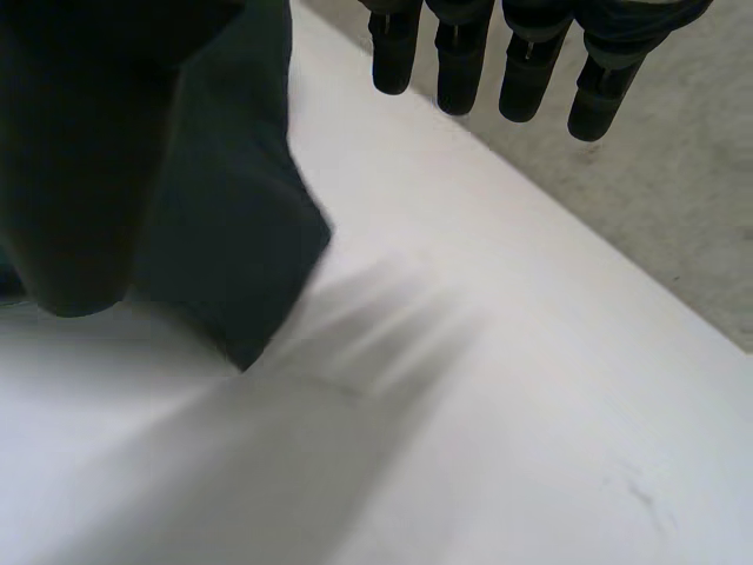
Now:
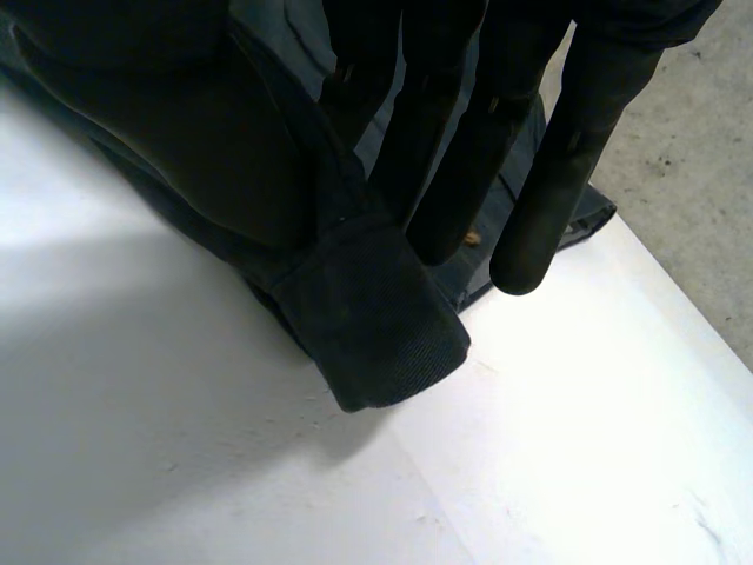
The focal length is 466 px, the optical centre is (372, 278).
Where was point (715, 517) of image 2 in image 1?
[648, 480]
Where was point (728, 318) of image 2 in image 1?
[677, 278]
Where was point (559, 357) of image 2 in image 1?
[489, 382]
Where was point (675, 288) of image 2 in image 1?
[624, 262]
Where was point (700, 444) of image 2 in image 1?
[637, 417]
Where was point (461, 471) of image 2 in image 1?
[401, 510]
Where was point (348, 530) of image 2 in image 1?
out of view
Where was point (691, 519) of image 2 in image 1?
[621, 490]
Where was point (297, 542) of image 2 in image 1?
out of view
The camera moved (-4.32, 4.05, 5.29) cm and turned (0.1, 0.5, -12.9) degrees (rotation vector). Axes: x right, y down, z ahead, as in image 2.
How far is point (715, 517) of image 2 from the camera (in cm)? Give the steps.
In image 1: (648, 480)
Lens distortion: small
Corrected for the turn = (648, 480) rotated by (-0.1, -0.5, 12.9) degrees = (591, 536)
Shift in x = 591 - 715 = -124 px
Pixels from centre = 591 - 372 = 219 px
Depth = (focal length × move right - pixels from centre × move ahead) / shift = (466 × (-4.32) - 219 × 5.29) / (-124) = (-2013.12 - 1158.51) / (-124) = -3171.63 / (-124) = 25.6 cm
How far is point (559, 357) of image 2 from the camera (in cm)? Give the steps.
In image 1: (489, 382)
Lens distortion: small
Corrected for the turn = (489, 382) rotated by (-0.1, -0.5, 12.9) degrees = (459, 406)
Shift in x = 459 - 559 = -100 px
Pixels from centre = 459 - 372 = 87 px
Depth = (focal length × move right - pixels from centre × move ahead) / shift = (466 × (-4.32) - 87 × 5.29) / (-100) = (-2013.12 - 460.23) / (-100) = -2473.35 / (-100) = 24.7 cm
